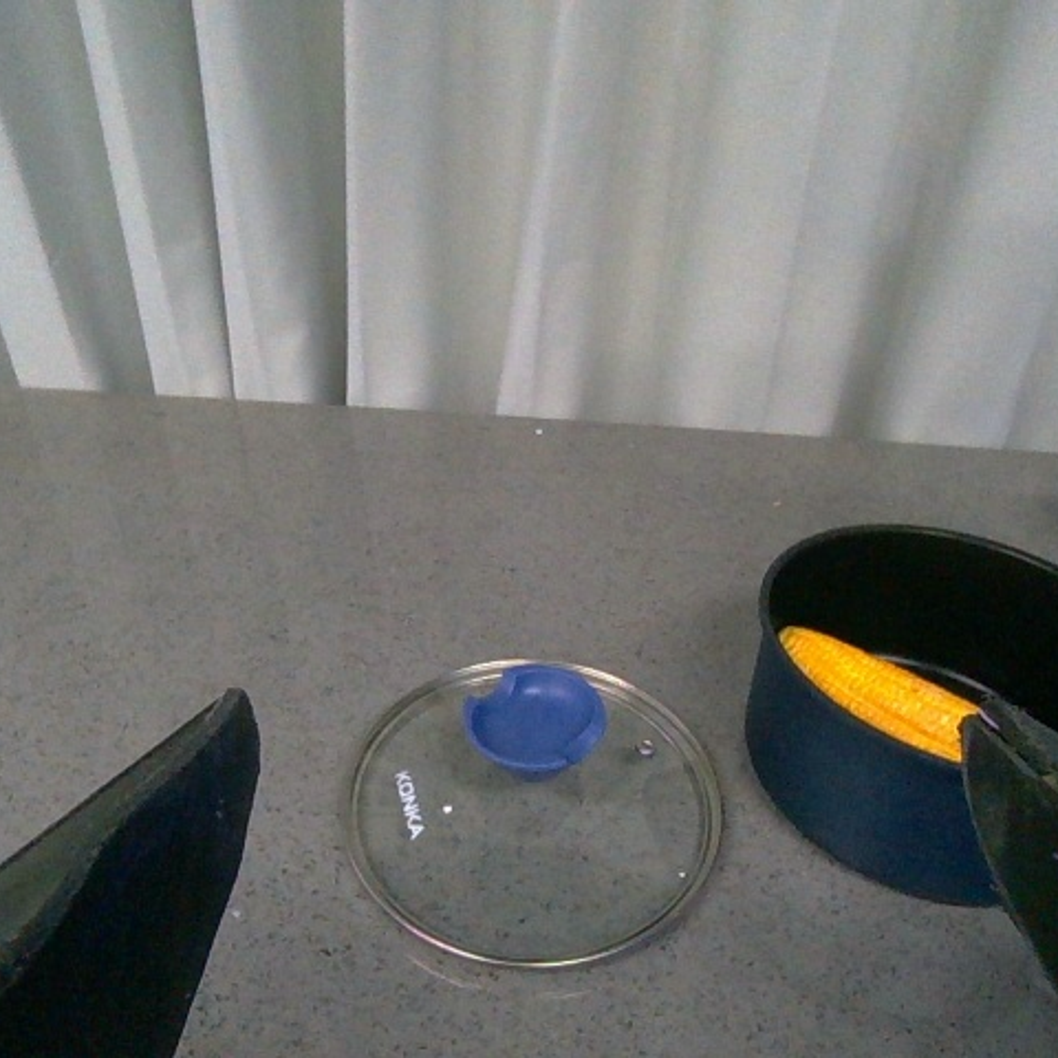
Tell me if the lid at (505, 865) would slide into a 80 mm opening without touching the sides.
No.
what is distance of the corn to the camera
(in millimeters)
368 mm.
